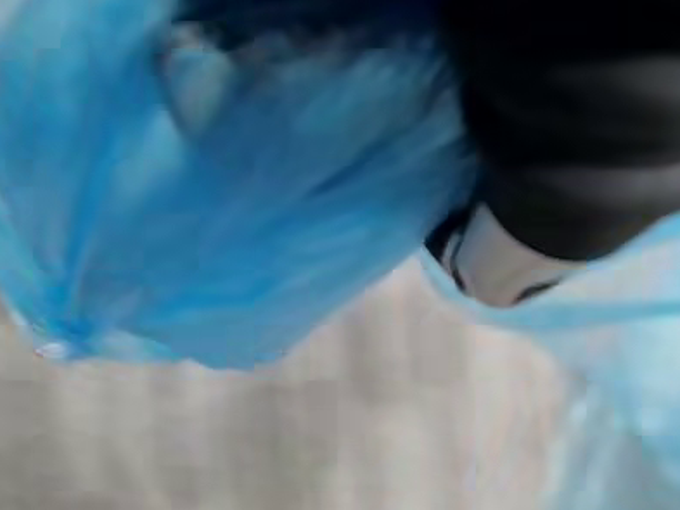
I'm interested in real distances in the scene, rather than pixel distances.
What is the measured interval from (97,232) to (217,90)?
4.5 cm

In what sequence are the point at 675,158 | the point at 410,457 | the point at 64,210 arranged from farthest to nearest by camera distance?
the point at 410,457 > the point at 64,210 > the point at 675,158

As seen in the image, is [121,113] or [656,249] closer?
[121,113]

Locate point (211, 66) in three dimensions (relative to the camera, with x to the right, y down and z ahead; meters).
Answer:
(-0.020, -0.029, 0.083)

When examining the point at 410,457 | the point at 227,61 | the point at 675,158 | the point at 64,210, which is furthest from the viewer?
the point at 410,457

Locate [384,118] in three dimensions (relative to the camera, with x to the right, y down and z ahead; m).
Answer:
(0.007, -0.021, 0.080)

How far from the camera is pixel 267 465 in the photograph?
24.59 inches

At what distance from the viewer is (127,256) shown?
0.113 metres

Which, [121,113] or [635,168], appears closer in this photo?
[635,168]

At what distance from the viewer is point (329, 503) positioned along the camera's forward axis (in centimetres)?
66.7

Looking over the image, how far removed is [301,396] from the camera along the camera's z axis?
25.84 inches

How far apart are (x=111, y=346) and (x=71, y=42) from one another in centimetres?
7.0

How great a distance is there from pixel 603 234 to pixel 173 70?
0.070 metres

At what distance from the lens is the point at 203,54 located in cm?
8.2

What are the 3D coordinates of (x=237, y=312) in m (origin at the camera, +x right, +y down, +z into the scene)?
(-0.024, 0.013, 0.124)

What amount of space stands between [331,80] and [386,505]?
0.742 meters

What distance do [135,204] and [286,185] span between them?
0.104ft

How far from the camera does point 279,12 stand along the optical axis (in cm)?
7.3

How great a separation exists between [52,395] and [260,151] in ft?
1.749

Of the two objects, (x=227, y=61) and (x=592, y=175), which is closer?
(x=592, y=175)

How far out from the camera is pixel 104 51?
0.292 feet

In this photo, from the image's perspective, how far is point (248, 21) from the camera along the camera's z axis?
0.076 m

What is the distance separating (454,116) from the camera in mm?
78
